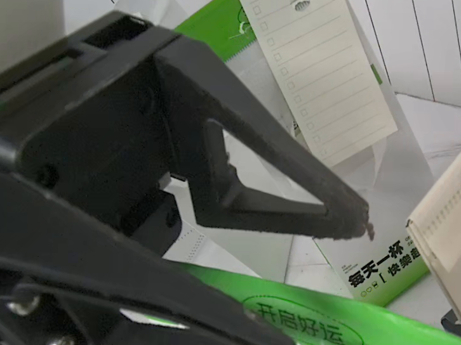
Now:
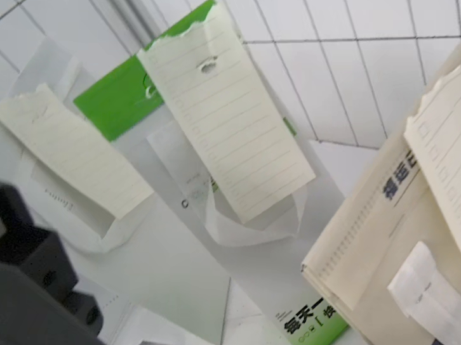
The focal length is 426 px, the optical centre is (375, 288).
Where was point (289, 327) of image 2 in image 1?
[353, 280]
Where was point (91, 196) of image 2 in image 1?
hidden
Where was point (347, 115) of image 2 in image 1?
[427, 66]
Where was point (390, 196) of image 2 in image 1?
out of view
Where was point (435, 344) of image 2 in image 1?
out of view
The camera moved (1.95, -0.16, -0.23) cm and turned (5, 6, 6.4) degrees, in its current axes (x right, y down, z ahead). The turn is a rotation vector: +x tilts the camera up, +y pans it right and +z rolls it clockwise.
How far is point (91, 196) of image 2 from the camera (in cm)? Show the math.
Same point in image 1: hidden, so can't triangulate
Depth by eye ≈ 40.0 cm
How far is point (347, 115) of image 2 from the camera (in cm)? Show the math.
Same point in image 1: (427, 66)
Lens distortion: small, but non-square pixels can throw off triangulation
Depth by eye ≈ 59.0 cm
